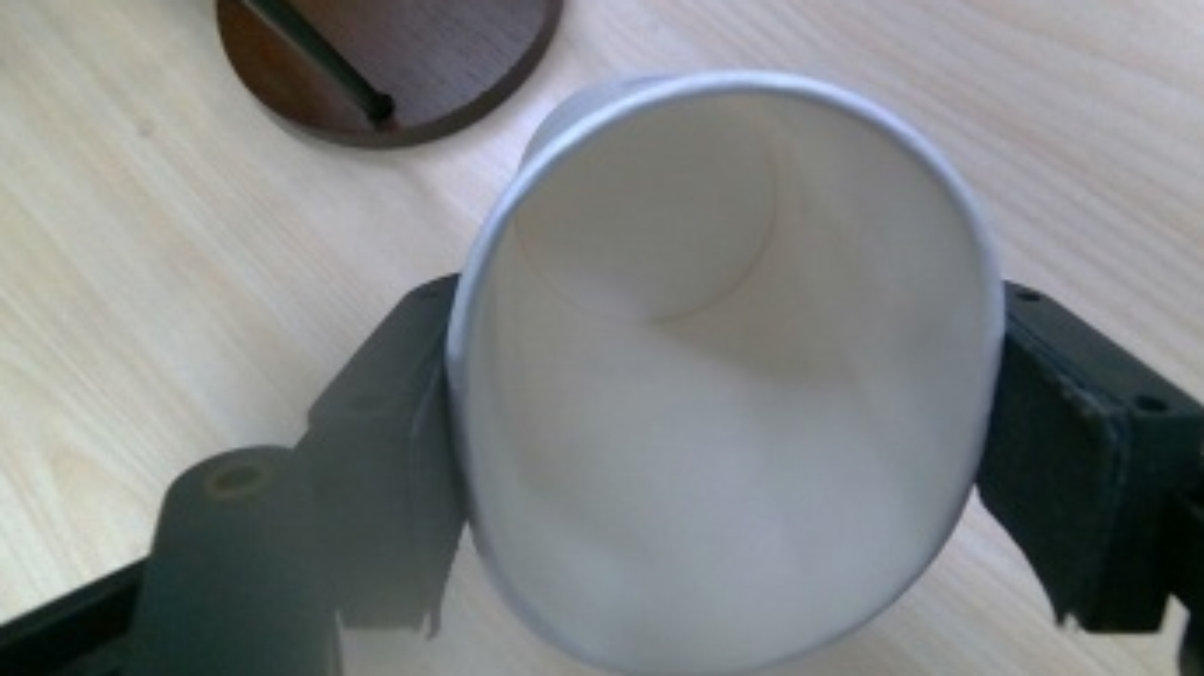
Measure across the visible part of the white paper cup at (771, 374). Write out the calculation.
Physical size ≈ 5.9 cm
Endpoints: (449, 374), (992, 374)
Size in the image = 992 - 449 = 543 px
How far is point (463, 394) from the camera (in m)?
0.08
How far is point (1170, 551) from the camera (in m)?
0.07
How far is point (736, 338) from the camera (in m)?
0.15
